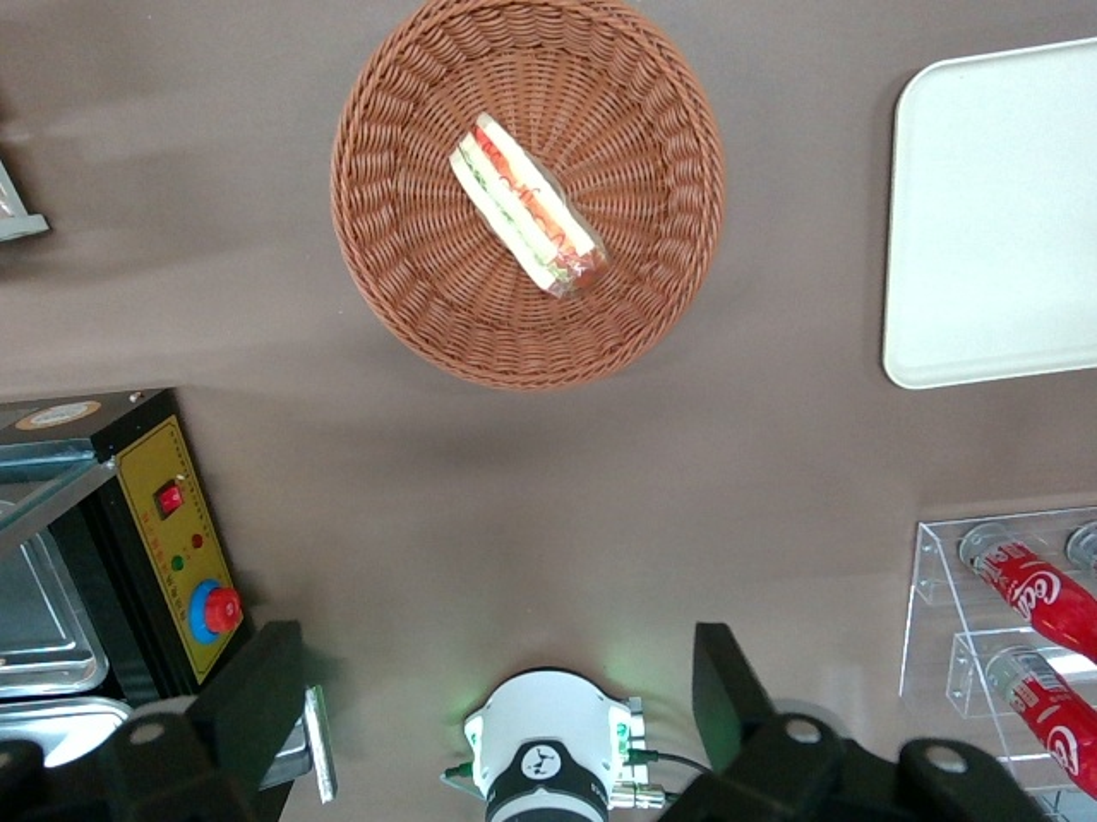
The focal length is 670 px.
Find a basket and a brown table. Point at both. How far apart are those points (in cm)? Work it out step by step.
Basket: pixel (393, 257), depth ≈ 53.9 cm
Brown table: pixel (515, 499), depth ≈ 65.1 cm
Offset in the image plane ≈ 22.9 cm
Depth offset = 65.1 − 53.9 = 11.2 cm
Distance = √(offset in the image plane² + depth offset²) = √(22.9² + 11.2²) = 25.5 cm
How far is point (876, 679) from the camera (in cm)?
73.6
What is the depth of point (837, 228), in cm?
55.2
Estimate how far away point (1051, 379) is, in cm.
60.2
